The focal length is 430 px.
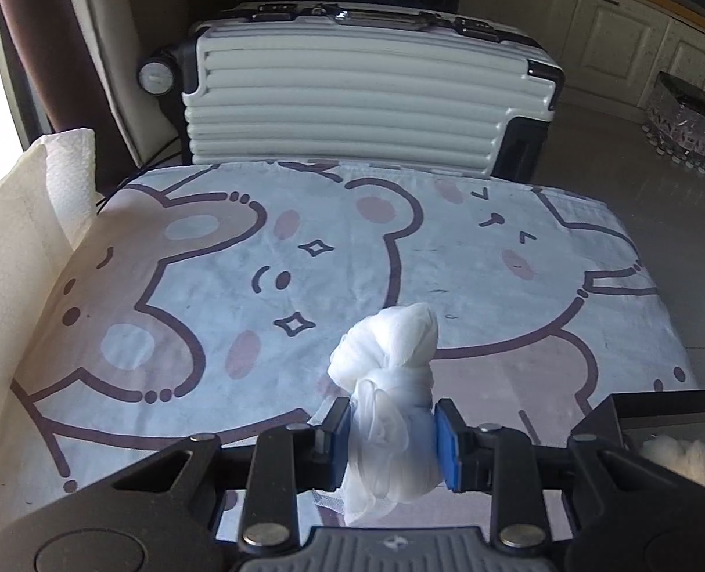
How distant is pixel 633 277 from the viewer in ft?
1.46

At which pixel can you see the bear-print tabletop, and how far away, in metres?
(210, 291), 0.409 metres

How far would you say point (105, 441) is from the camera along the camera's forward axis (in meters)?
0.30

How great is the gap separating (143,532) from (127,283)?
419 mm

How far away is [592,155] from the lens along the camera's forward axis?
1040 mm

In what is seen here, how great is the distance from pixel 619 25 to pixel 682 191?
23.53 inches

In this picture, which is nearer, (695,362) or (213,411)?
(213,411)

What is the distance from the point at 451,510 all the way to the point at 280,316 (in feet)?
0.73

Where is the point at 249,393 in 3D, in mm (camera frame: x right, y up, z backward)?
(-86, -87, -337)

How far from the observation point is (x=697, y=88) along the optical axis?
1.03m

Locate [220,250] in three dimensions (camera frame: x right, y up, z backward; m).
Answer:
(-0.143, 0.039, -0.449)

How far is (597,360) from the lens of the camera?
364 mm

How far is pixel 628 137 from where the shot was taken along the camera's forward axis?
116.4cm

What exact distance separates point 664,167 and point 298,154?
1.19 metres

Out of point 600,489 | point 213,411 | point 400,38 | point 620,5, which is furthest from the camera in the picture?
point 620,5

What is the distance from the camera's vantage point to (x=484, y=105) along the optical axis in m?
0.48

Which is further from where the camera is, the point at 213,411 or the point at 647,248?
the point at 647,248

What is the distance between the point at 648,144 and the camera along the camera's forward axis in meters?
1.15
